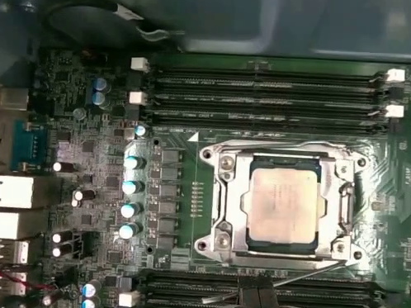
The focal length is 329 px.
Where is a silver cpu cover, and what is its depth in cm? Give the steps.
Position in the image: (231, 209)
Edges: (213, 200), (352, 208)
Size in pixels = √((352 − 213)² + (208 − 200)²) = 139 px
Real size ≈ 8.2 cm
Depth = focal length × real size / size in pixels = 329 × 8.2 / 139 = 19.4 cm
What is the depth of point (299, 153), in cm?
19.7
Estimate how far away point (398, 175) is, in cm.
19.8
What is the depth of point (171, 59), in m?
0.202
